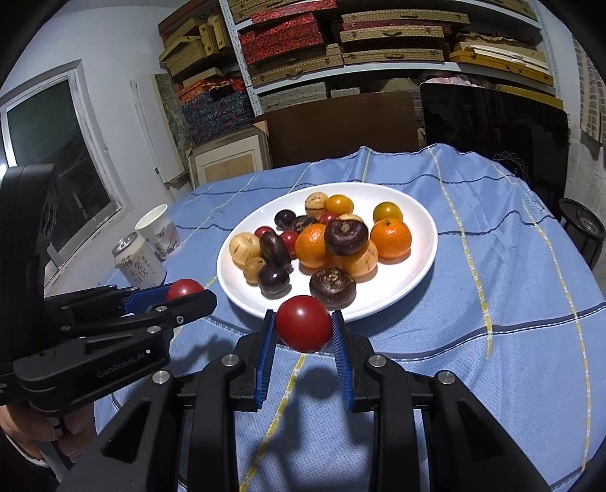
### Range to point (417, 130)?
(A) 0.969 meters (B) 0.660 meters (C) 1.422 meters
A

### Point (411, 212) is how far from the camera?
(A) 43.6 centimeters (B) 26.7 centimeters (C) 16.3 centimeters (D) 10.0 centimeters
B

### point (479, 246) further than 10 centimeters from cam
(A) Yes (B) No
A

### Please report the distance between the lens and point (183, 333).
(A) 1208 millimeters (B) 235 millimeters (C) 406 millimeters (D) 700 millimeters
B

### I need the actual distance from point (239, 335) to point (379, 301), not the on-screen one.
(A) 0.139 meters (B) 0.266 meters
A

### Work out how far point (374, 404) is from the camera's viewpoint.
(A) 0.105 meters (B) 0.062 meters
B

